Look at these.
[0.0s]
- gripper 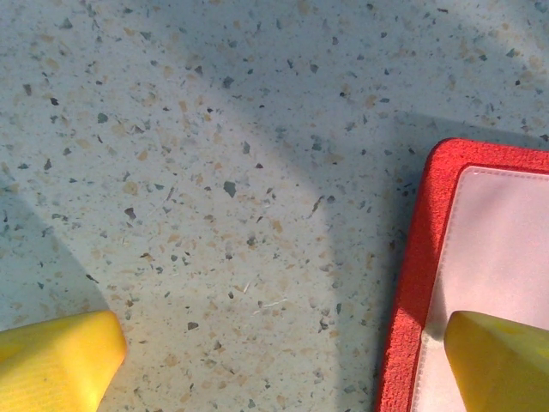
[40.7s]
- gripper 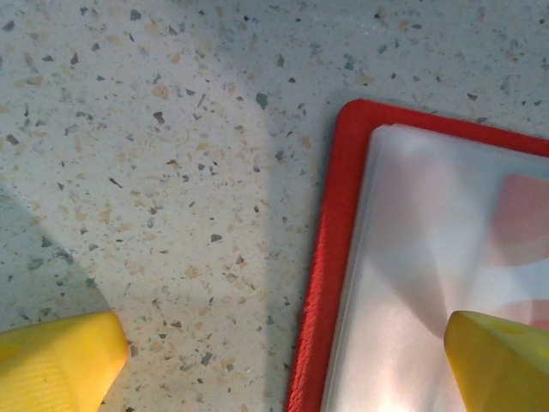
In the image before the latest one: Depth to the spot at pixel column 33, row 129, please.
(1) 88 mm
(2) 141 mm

(1) 88 mm

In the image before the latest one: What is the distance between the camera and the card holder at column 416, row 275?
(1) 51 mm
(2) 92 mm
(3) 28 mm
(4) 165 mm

(2) 92 mm

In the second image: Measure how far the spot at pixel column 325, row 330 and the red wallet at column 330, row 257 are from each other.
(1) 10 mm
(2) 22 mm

(2) 22 mm

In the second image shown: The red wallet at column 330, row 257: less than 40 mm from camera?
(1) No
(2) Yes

(1) No

